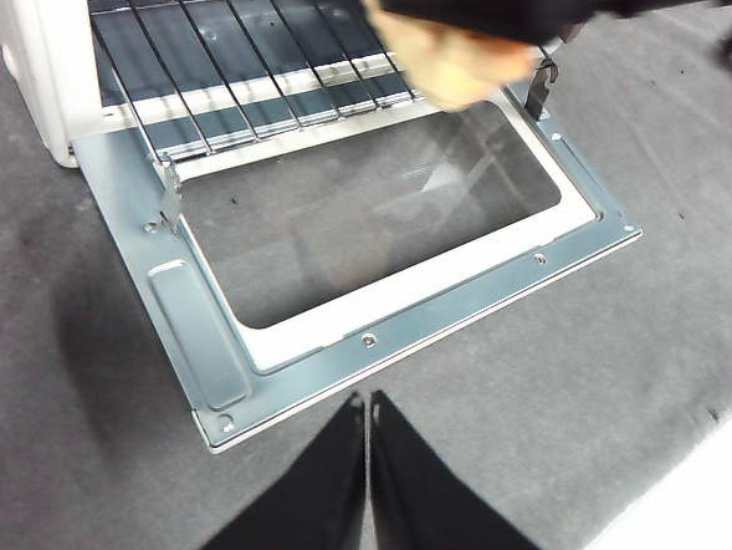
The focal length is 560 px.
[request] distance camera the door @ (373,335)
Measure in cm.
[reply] Approx. 27.2 centimeters.
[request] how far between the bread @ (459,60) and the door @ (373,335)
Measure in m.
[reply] Approx. 0.130 meters.
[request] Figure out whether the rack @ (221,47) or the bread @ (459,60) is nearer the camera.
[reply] The bread.
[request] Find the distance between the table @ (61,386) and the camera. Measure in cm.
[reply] Approx. 26.0 centimeters.
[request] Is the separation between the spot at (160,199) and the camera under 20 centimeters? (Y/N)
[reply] N.
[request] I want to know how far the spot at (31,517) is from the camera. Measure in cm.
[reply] Approx. 23.4 centimeters.
